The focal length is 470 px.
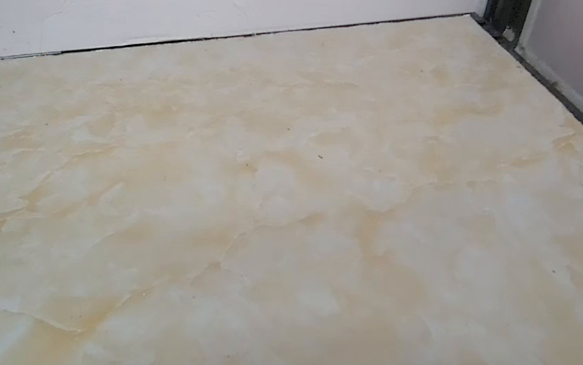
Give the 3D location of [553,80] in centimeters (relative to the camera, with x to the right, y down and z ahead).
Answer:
(23.1, -8.5, 43.3)

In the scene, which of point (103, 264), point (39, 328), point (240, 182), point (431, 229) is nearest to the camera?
point (39, 328)

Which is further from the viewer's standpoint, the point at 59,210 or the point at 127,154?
the point at 127,154

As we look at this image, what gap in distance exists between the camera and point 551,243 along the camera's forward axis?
257 mm

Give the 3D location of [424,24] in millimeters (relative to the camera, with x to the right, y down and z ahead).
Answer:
(120, -137, 442)

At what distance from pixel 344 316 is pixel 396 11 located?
353 millimetres

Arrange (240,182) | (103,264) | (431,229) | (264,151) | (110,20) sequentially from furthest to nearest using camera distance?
(110,20) > (264,151) > (240,182) > (431,229) > (103,264)

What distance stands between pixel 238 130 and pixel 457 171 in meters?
0.145

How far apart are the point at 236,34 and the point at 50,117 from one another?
20.0cm

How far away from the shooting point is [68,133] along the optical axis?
0.325 m

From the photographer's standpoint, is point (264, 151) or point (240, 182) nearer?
point (240, 182)

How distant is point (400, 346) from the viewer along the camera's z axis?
21.3cm

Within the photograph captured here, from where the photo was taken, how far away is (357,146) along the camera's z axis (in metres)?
0.315

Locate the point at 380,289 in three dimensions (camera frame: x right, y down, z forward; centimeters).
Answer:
(4.3, 4.9, 23.5)

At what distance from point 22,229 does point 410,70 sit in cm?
29.8

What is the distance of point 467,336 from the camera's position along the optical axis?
0.714 ft

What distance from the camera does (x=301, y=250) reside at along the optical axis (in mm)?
251

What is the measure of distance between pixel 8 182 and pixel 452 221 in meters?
0.269

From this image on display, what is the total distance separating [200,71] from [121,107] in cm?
7.1

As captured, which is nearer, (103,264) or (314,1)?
(103,264)

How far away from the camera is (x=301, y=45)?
1.370ft

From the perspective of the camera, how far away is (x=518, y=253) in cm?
25.2

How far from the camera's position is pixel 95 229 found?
0.854ft
